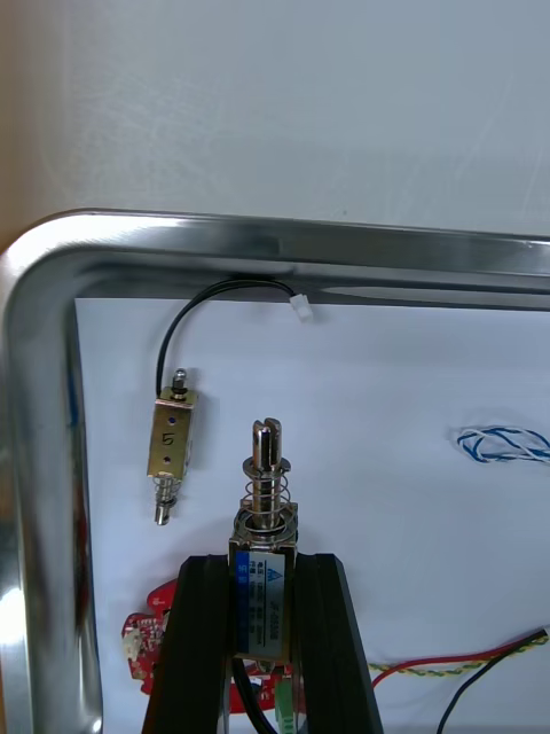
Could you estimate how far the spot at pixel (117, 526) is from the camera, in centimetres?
18.1 centimetres.
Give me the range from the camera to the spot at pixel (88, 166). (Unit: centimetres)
15.5 centimetres.
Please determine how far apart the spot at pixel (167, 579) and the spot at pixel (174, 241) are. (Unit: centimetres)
13.9 centimetres.
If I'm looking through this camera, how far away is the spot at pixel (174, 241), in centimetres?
13.2 centimetres.
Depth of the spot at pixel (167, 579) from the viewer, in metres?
0.187 metres.
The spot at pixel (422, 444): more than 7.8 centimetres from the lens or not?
Yep.
